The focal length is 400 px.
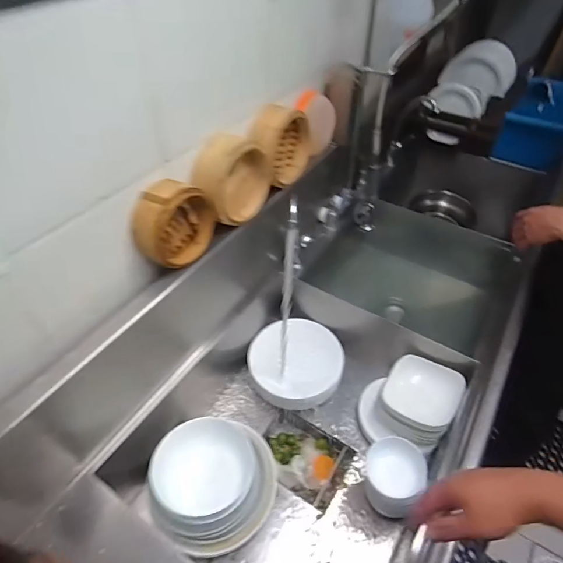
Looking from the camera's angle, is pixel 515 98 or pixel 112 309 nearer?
pixel 112 309

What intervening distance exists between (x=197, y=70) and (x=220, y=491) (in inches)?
29.12

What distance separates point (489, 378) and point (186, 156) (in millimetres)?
688

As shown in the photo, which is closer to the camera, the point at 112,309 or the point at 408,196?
the point at 112,309

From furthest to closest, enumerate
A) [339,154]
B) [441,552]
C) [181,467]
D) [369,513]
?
[339,154] → [369,513] → [181,467] → [441,552]

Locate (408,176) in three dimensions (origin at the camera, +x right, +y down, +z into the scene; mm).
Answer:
(485, -401, 1547)

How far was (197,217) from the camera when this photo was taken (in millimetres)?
748

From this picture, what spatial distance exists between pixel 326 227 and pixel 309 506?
0.70 m

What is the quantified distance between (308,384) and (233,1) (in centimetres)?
77.7

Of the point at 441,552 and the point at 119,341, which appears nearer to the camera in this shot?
the point at 441,552

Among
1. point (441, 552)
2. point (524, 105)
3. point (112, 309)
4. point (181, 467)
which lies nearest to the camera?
point (441, 552)

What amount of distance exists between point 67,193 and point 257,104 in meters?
0.46

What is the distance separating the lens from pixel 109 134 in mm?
585

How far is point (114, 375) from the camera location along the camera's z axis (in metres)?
0.76

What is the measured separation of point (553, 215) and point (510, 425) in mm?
1085

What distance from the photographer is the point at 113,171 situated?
603 mm

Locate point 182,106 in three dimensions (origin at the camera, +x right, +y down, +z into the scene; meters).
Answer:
(-0.164, -0.289, 0.668)

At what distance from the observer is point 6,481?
2.019ft

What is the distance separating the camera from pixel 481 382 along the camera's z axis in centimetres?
76.9

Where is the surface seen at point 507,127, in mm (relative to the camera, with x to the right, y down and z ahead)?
(763, -517, 1361)

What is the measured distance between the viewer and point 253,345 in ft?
3.24

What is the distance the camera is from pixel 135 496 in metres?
0.83

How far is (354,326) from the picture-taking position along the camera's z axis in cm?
100.7
